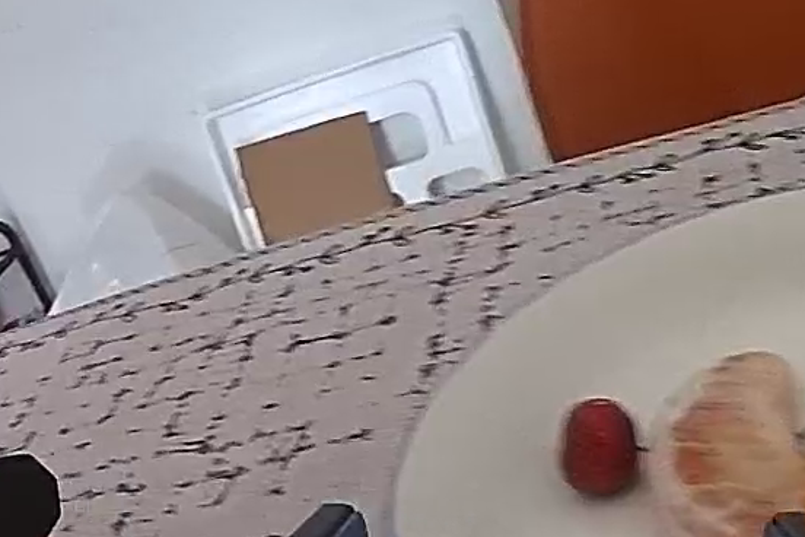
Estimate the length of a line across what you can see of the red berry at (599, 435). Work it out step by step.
Real size: about 2.6 cm
Opposite edges: (599, 400), (599, 498)
Apparent size = 498 - 400 = 98 px
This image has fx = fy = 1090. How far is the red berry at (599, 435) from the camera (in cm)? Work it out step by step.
Distance from the camera = focal length * real size / apparent size = 1090 * 2.6 / 98 = 28.9 cm
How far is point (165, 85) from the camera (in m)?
1.768
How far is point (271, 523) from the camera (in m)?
0.330
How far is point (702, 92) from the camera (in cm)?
71.2
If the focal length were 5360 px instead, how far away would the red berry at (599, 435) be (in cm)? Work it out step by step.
Distance from the camera = focal length * real size / apparent size = 5360 * 2.6 / 98 = 142.2 cm
